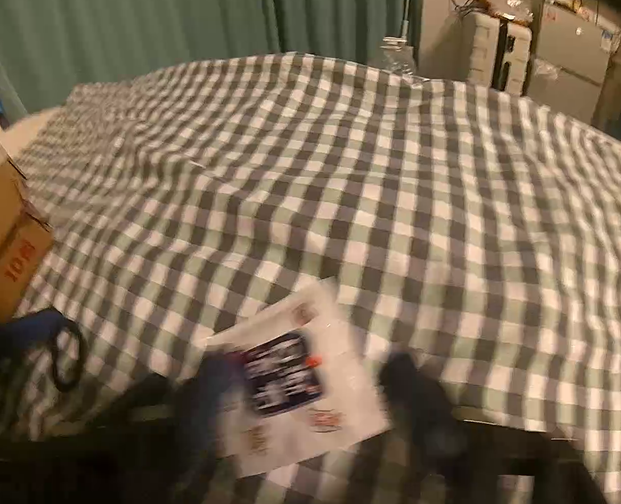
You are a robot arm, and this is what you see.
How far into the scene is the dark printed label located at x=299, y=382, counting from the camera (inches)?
It's roughly 4.2 inches from the lens.
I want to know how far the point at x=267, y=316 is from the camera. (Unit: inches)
Around 5.0 inches.
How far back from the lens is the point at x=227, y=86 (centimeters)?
About 24.9 centimeters.
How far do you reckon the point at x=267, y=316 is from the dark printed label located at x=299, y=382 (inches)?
Best guess: 1.3 inches.
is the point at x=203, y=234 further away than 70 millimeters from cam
yes
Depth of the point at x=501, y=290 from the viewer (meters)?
Maybe 0.117 meters.
